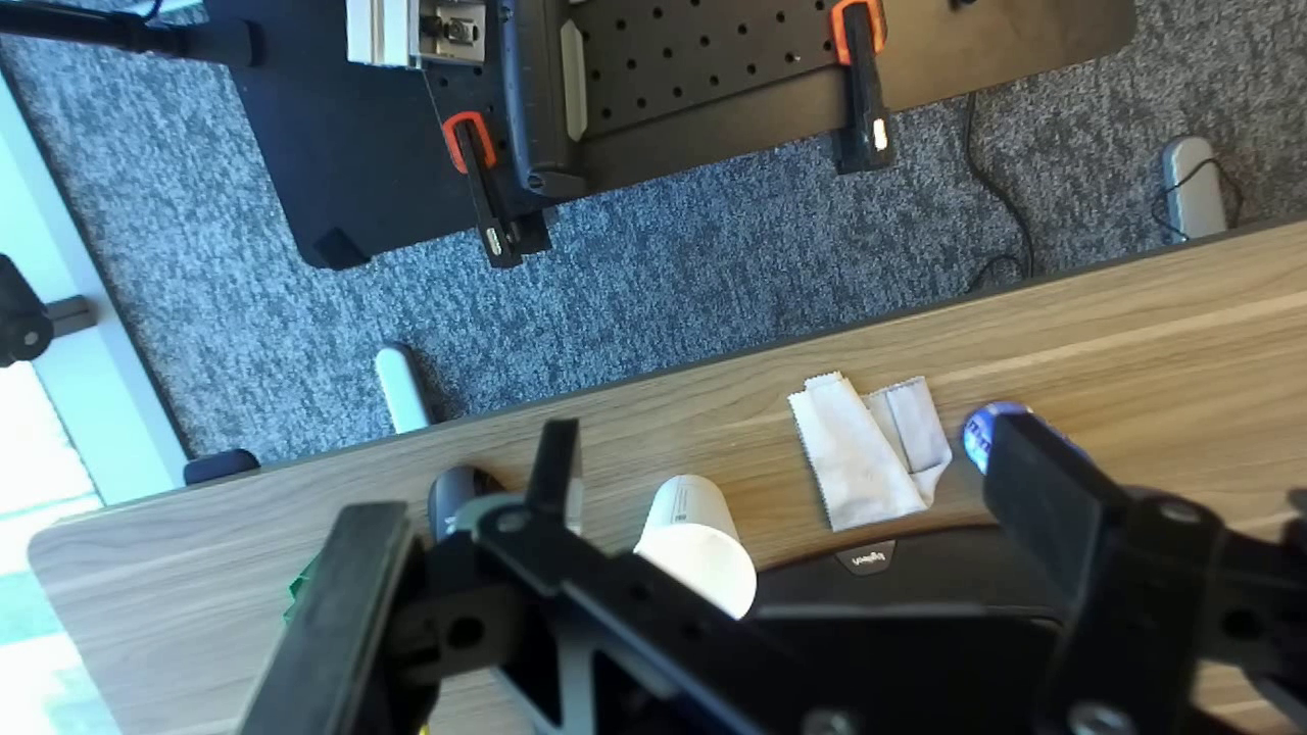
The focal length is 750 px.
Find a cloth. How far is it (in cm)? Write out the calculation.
Location: (878, 450)
Opposite edges: (811, 463), (938, 419)
Apparent size = sqrt((938 - 811)^2 + (463 - 419)^2) = 134 px
True size: about 10.1 cm
Distance from the camera = focal length * true size / apparent size = 750 * 10.1 / 134 = 56.5 cm
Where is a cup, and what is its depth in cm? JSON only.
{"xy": [687, 544], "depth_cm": 49.8}
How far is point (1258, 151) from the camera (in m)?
1.18
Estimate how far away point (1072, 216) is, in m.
1.22
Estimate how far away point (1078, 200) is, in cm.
121.2
